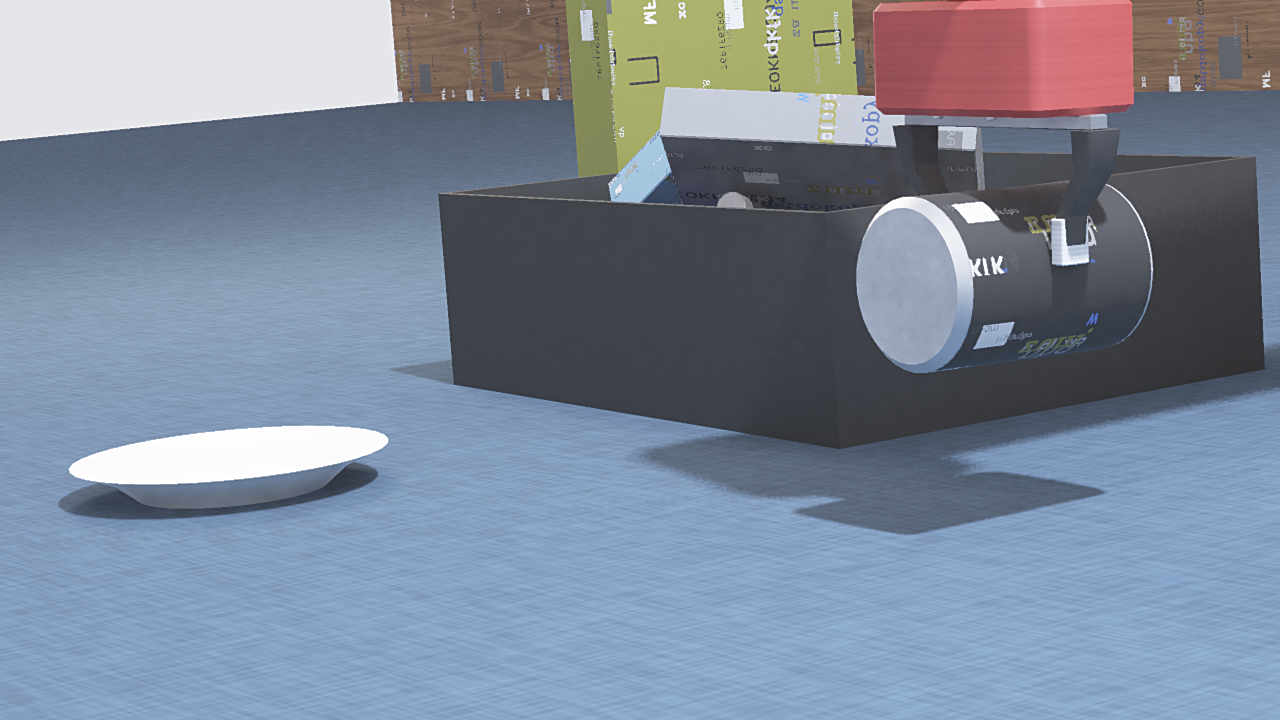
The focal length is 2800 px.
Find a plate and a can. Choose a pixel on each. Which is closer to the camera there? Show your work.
Plate: at (229, 463), depth ≈ 147.4 cm
Can: at (998, 278), depth ≈ 114.9 cm
Depths: 114.9 < 147.4
Answer: can
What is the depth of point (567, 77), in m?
5.96
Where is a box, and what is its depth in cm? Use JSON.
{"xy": [799, 150], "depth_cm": 158.2}
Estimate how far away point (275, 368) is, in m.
1.89
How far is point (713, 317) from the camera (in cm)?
149.8
